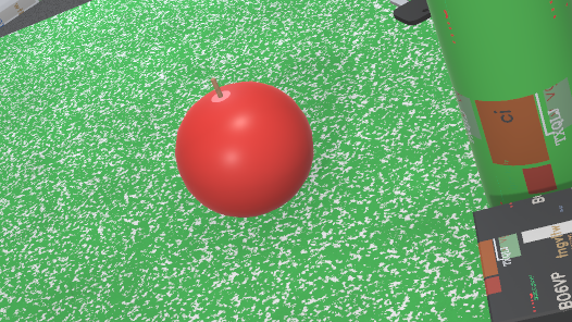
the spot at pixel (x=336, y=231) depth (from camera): 47.9 centimeters
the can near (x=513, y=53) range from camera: 38.2 centimeters
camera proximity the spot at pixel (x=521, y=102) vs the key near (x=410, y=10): the spot at pixel (x=521, y=102)
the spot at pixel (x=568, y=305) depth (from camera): 34.8 centimeters
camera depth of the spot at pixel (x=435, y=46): 59.4 centimeters
